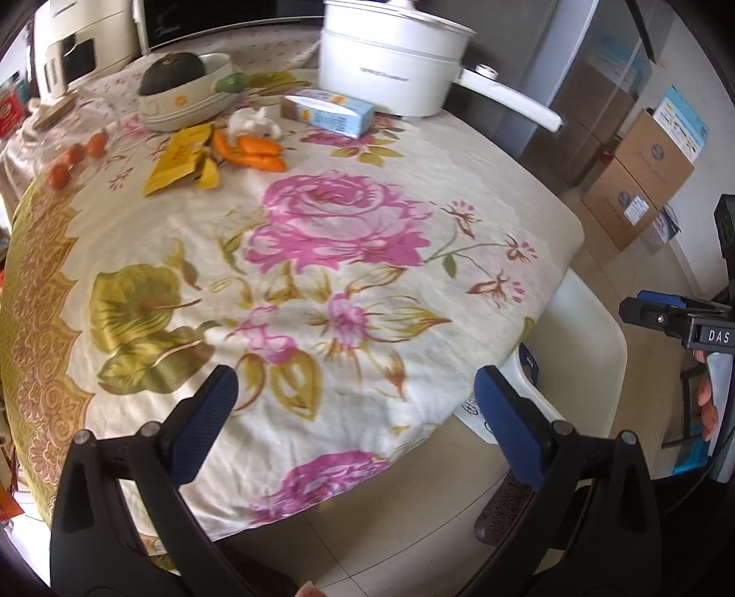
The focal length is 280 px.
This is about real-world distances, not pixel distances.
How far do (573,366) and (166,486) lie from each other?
1.920ft

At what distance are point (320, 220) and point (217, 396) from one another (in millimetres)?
184

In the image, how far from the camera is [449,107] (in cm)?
54.3

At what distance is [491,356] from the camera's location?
0.198m

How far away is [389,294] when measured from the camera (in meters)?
0.214

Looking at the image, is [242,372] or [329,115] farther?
[329,115]

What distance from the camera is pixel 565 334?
0.394 m

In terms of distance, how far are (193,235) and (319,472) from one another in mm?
218

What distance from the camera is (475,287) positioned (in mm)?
229

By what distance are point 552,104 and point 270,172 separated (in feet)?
1.651

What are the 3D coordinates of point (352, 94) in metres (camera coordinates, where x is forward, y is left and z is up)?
(0.331, 0.004, 0.274)

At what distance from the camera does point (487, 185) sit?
1.034 ft

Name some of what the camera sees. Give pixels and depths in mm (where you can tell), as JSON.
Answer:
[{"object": "floral tablecloth", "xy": [331, 257], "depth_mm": 224}, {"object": "dark squash", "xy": [172, 73]}]

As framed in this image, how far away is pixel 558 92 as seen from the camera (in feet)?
1.022

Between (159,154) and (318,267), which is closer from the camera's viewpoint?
(318,267)

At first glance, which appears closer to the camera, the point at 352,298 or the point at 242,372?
the point at 242,372

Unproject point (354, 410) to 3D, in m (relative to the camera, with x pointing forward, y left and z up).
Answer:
(0.173, 0.000, -0.080)

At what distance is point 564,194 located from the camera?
0.923 metres
